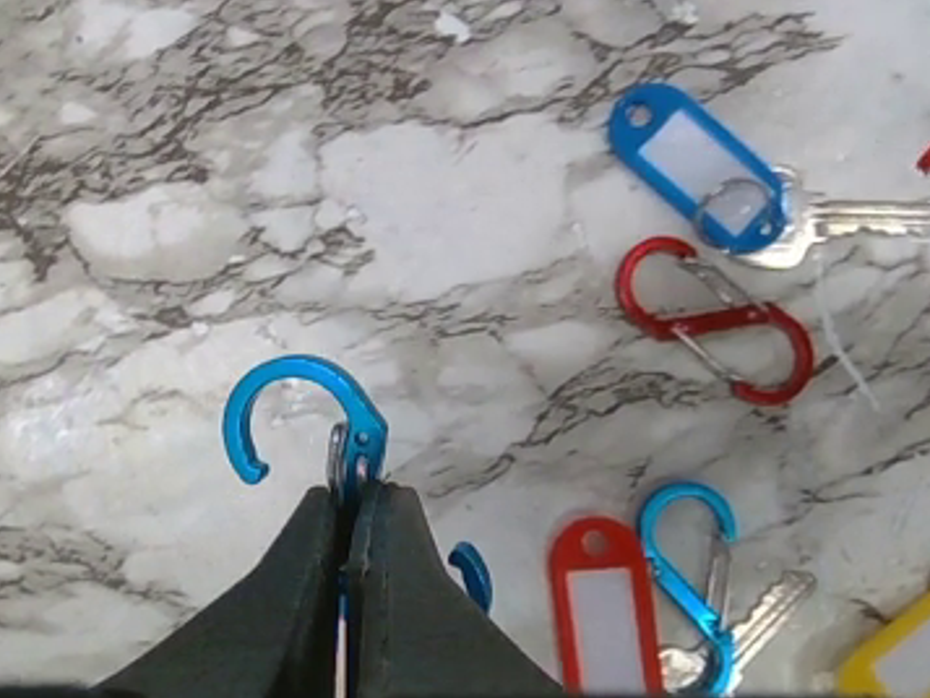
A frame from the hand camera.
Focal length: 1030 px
Suppose the fingers open to 1 centimetre. Is the blue-tagged key near [670, 141] narrow enough to slip between them? Format: JSON Answer: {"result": false}
To reach the blue metal carabiner clip near [712, 618] in this image, which way should the blue-tagged key near [670, 141] go vertically? Format: JSON Answer: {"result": "down"}
